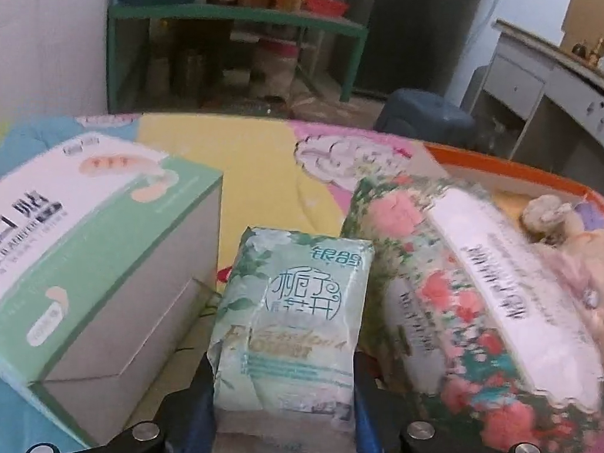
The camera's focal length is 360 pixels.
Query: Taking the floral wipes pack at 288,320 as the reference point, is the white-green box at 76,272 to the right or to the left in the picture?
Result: Left
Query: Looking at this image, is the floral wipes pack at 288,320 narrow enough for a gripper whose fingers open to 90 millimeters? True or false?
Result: True
